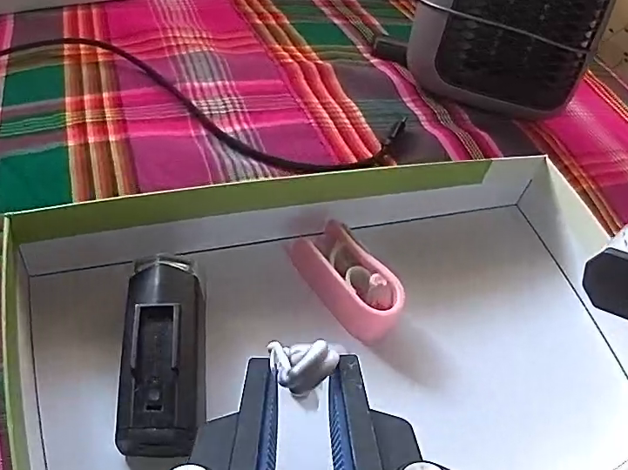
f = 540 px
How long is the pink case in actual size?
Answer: About 46 mm.
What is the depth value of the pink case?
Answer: About 189 mm.
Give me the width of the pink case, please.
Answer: About 25 mm.
